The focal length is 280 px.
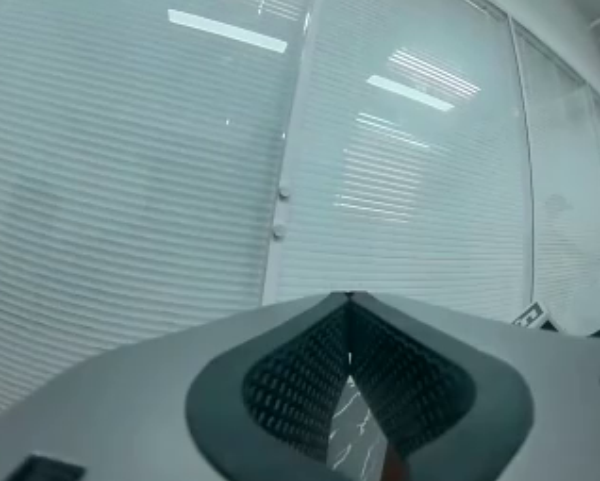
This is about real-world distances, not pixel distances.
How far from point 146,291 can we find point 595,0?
3.673m

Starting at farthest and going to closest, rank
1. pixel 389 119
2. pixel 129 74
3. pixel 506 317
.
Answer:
pixel 506 317, pixel 389 119, pixel 129 74

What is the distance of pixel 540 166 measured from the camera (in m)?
1.007

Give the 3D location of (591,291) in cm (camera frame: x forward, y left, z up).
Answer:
(119.1, -163.3, -42.2)

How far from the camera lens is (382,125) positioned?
0.783 metres

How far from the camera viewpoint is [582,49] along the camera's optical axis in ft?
4.045

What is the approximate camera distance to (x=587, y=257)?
3.823 feet

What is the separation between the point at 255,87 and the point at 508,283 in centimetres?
114.4

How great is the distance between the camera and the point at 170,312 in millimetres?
660

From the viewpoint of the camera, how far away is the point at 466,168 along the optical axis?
34.81 inches

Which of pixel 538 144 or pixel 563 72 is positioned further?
pixel 563 72

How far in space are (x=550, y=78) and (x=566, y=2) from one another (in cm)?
136.5

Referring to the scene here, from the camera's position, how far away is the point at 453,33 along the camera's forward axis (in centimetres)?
85.4

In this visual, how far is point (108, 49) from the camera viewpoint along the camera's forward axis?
55.3 centimetres

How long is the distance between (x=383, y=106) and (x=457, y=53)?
0.499m

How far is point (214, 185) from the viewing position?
2.196ft

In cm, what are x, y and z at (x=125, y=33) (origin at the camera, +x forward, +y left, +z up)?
(55.8, 47.4, 48.9)

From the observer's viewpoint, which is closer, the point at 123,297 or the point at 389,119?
the point at 123,297

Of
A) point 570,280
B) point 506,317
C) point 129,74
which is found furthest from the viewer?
point 570,280

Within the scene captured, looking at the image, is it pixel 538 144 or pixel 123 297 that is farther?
pixel 538 144

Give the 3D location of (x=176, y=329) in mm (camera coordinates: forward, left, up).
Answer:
(664, 283, -211)

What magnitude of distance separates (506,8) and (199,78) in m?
1.632

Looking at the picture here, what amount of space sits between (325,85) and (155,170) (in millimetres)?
507
